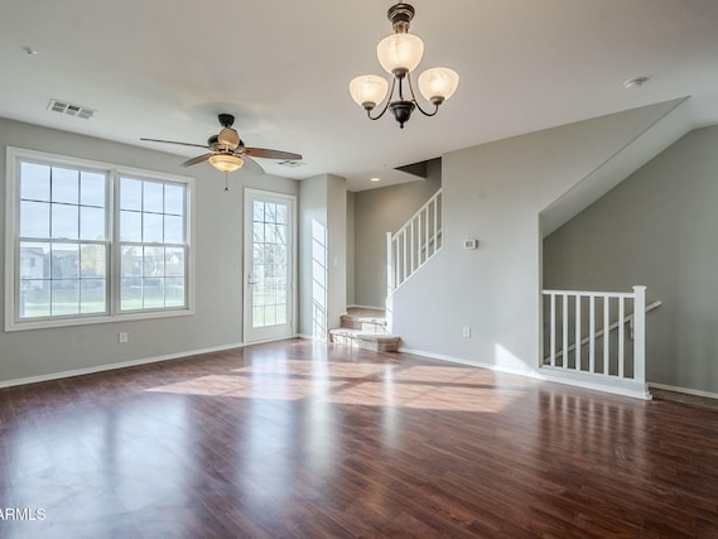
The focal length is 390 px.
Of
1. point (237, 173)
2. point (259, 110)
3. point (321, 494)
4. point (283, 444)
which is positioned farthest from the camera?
point (237, 173)

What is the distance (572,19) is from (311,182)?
494 centimetres

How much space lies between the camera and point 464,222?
17.1ft

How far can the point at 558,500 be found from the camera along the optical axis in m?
2.18

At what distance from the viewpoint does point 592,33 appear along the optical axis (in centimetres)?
257

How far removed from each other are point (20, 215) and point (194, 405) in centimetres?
299

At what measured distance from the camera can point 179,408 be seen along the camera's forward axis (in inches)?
139

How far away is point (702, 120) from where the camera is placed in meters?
4.17

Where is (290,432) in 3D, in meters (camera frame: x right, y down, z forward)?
(-0.54, 1.28, 3.04)

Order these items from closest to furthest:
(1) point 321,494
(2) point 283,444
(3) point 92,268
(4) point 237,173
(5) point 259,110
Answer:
(1) point 321,494 → (2) point 283,444 → (5) point 259,110 → (3) point 92,268 → (4) point 237,173

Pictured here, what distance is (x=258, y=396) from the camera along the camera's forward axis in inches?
151

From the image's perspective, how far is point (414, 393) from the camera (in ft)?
13.1

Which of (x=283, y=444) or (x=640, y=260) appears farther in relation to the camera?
(x=640, y=260)

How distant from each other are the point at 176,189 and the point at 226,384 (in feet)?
9.80

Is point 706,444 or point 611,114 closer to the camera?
point 706,444

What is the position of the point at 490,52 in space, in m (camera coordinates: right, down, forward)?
(0.95, -1.57, 2.80)

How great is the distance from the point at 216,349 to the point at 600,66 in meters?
5.73

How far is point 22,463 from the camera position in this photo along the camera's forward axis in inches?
101

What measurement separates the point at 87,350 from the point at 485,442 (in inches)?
183

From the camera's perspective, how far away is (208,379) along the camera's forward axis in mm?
4437

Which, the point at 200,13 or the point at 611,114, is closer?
the point at 200,13

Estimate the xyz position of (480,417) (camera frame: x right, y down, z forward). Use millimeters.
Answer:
(1059, 1293, 3385)

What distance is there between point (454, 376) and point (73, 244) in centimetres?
483
